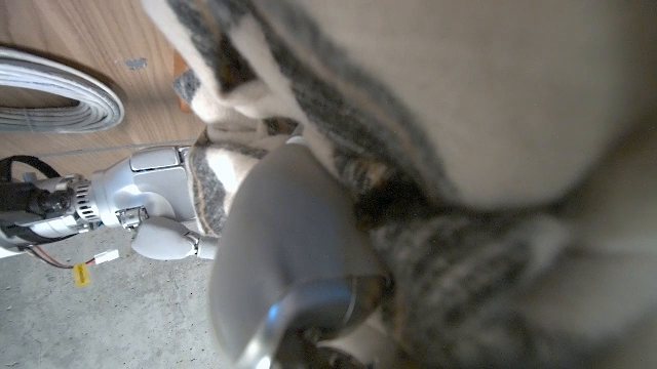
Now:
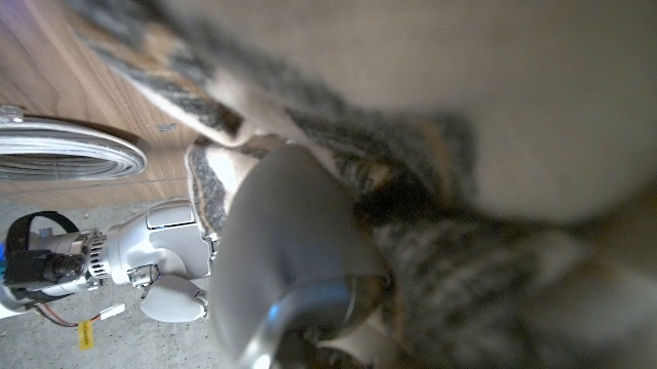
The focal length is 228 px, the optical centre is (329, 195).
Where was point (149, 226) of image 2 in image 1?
[133, 168]
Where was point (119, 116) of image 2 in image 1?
[81, 45]
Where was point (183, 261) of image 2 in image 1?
[171, 205]
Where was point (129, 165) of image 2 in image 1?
[105, 113]
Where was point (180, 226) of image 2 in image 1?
[165, 168]
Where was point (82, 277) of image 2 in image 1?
[70, 216]
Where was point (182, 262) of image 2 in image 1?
[170, 206]
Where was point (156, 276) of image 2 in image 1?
[145, 218]
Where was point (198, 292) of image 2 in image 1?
[188, 232]
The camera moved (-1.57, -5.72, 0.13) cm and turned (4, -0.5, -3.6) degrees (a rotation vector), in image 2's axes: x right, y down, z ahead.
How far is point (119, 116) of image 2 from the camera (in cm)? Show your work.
Match in image 1: (81, 45)
Lens distortion: small, but non-square pixels can throw off triangulation
Estimated depth ≈ 22.6 cm
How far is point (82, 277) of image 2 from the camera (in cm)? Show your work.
Match in image 1: (70, 216)
Lens distortion: small, but non-square pixels can throw off triangulation
Estimated depth ≈ 24.0 cm
